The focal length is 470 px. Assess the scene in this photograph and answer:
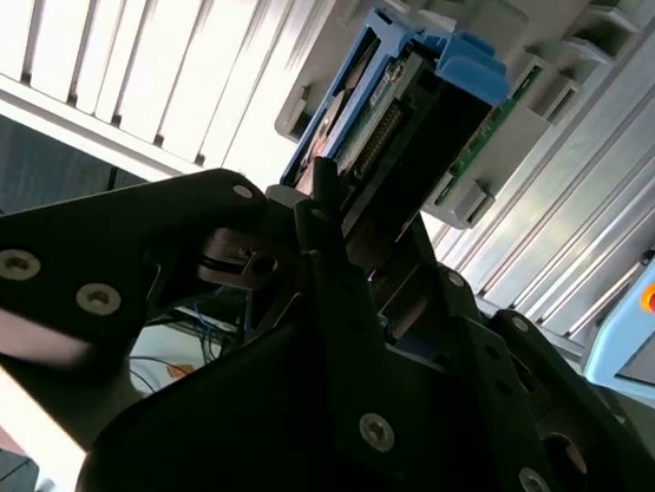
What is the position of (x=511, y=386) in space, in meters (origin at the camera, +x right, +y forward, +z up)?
(0.034, 0.087, -0.026)

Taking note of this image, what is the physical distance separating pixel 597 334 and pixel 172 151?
456 mm

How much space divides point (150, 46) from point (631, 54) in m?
0.39

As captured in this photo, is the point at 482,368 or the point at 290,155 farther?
the point at 290,155

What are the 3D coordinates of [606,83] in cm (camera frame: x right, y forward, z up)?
(23.1, 38.3, 13.5)

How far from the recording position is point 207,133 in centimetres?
41.6

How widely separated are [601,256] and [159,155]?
444 millimetres

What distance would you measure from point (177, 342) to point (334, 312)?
57.87 inches

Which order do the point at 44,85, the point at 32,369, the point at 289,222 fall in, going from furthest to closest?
the point at 44,85 > the point at 289,222 > the point at 32,369

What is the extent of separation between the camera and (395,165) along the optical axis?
0.408 ft

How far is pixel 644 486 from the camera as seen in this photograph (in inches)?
3.36

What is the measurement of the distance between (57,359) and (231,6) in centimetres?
36.0

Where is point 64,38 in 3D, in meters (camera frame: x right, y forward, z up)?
(-0.216, 0.376, 0.170)

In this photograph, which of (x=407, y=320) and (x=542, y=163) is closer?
(x=407, y=320)

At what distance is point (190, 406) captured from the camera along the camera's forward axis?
2.56 inches

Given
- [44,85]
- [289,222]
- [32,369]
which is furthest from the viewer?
[44,85]

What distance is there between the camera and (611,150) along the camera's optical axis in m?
0.41

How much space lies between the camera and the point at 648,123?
1.309ft

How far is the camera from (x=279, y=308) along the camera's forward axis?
0.347 ft

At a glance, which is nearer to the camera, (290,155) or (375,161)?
(375,161)

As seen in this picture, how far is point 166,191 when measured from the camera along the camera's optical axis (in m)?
0.10

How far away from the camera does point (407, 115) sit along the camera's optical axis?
123 millimetres

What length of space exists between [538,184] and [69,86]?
427 mm
